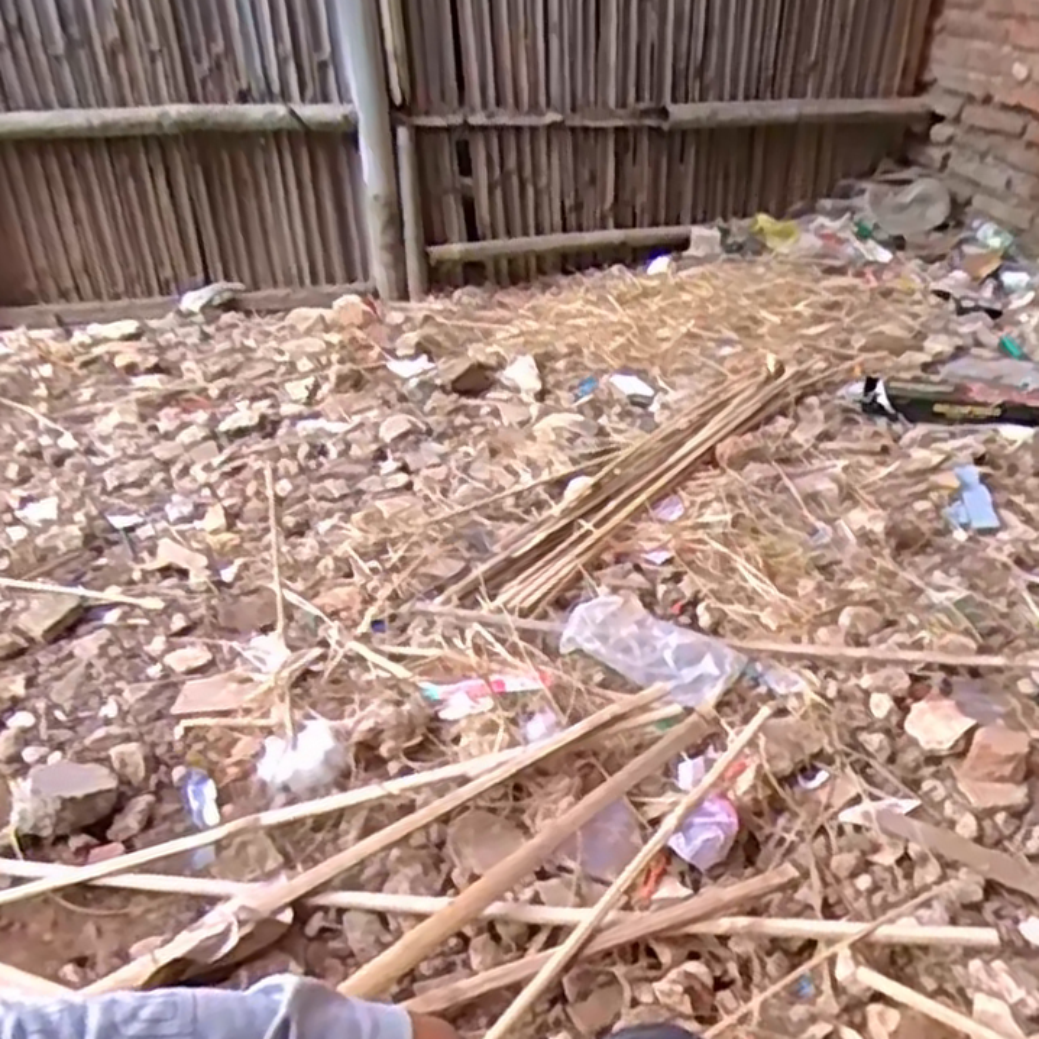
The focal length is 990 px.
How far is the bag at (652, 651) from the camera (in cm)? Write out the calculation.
Opposite edges: (571, 613), (732, 684)
True size ≈ 21.7 cm
Size in the image = √((732 − 571)² + (684 − 613)²) = 176 px
Distance = focal length × true size ÷ size in the image = 990 × 21.7 ÷ 176 = 122.1 cm
